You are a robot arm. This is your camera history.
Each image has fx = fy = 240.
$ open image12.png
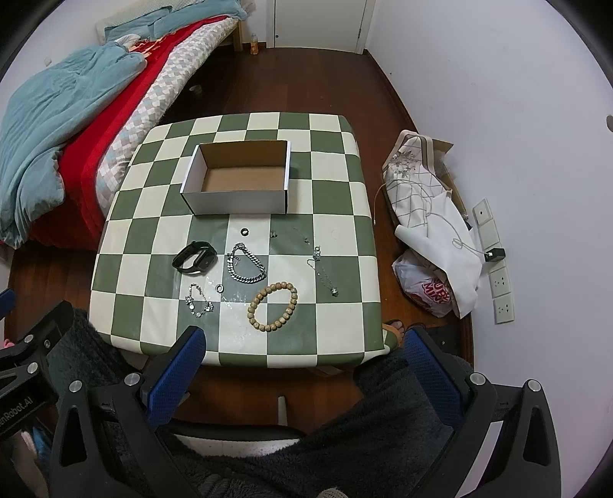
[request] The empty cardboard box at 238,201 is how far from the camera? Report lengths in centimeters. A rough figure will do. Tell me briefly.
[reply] Somewhere near 38 cm.
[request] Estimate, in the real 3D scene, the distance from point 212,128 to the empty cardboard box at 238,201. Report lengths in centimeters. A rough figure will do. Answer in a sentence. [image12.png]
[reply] It's about 29 cm.
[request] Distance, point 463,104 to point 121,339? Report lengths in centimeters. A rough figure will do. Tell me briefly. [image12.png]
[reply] Just about 133 cm.
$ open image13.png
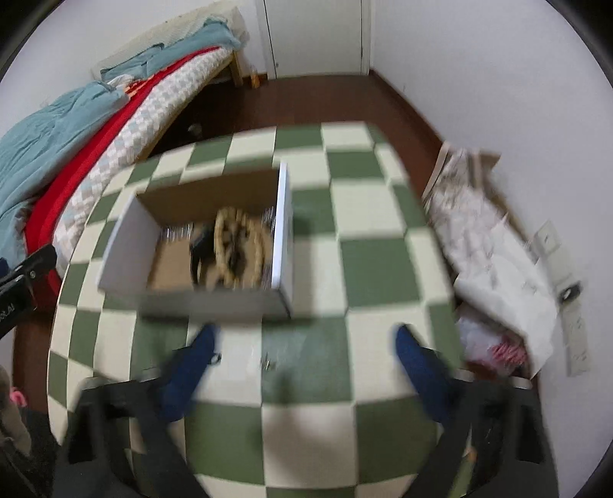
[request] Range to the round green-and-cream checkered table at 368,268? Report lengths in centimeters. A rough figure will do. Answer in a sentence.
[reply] The round green-and-cream checkered table at 368,268 sits about 22 cm away.
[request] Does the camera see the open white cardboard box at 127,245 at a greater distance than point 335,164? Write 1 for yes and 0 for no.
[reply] 0
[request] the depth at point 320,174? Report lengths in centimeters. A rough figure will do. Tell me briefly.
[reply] About 29 cm.
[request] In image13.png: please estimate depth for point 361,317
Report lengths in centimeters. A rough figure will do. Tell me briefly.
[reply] Around 20 cm.
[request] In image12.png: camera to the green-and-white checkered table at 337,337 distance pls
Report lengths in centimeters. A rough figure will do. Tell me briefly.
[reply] Roughly 35 cm.
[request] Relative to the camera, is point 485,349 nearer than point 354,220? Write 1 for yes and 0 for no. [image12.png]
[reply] 0
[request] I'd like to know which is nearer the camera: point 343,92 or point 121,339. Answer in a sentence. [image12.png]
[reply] The nearer one is point 121,339.
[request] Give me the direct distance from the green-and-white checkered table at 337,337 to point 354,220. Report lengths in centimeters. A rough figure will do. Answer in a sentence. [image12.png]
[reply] My estimate is 21 cm.
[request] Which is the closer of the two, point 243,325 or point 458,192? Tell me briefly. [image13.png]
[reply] Looks like point 243,325.
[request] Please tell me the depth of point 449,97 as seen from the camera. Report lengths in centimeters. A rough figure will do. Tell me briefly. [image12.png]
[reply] About 73 cm from the camera.
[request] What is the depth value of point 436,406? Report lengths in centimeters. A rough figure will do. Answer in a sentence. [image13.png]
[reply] It's roughly 6 cm from the lens.
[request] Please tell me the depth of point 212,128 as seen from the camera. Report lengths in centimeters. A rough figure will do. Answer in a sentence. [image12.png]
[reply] I'd say 49 cm.
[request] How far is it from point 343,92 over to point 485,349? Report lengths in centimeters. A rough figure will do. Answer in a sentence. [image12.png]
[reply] It comes to 166 cm.
